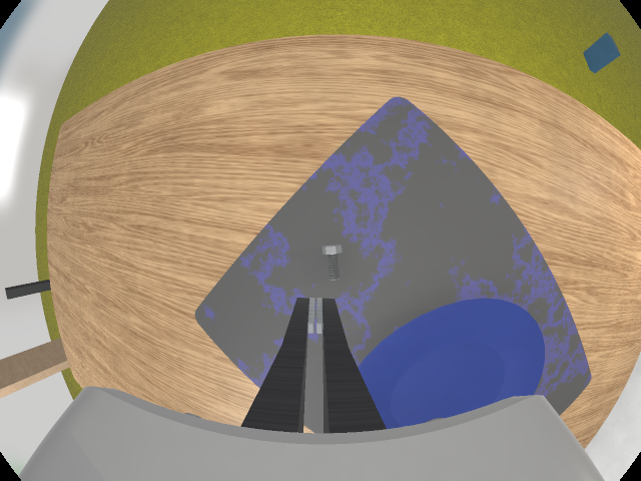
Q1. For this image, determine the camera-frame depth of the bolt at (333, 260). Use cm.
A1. About 21.6 cm

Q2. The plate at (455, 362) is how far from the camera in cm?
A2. About 20.5 cm

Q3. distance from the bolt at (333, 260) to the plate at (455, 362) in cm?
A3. About 17.5 cm

